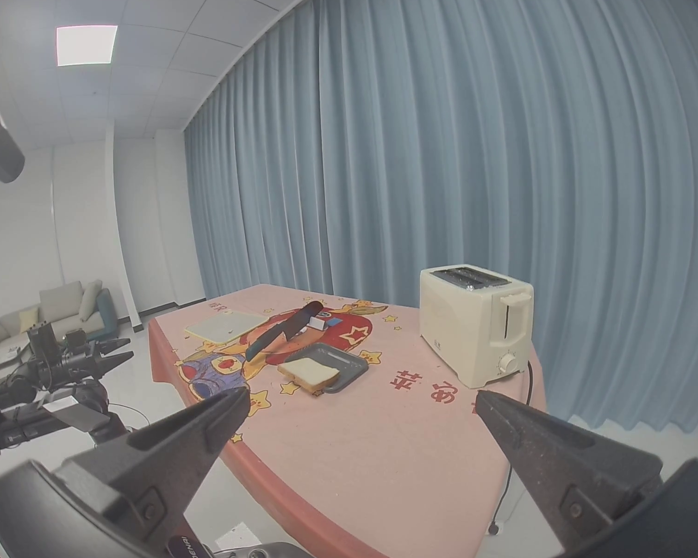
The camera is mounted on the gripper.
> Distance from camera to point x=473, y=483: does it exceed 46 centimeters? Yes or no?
no
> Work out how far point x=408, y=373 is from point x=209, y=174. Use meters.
3.149 meters
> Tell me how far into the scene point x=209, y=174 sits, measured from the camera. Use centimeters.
255.8 centimeters
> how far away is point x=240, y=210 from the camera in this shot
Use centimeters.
221.0 centimeters
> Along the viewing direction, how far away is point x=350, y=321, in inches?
26.3 inches
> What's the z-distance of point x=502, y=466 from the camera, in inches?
7.9 inches
